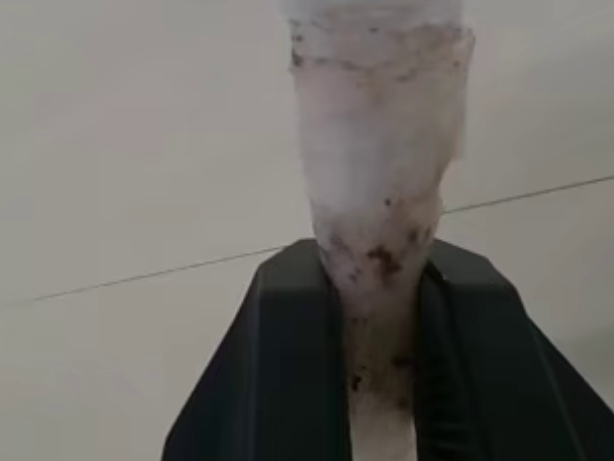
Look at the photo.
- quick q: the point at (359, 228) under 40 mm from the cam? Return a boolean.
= False
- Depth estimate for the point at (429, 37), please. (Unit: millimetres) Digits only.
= 69
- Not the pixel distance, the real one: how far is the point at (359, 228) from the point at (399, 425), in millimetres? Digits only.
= 28
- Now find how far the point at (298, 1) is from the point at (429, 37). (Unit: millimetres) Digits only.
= 12
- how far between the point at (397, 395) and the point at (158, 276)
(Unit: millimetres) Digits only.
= 124
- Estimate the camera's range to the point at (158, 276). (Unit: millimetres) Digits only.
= 204
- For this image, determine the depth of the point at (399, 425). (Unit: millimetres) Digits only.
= 92
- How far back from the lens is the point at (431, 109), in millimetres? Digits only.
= 72
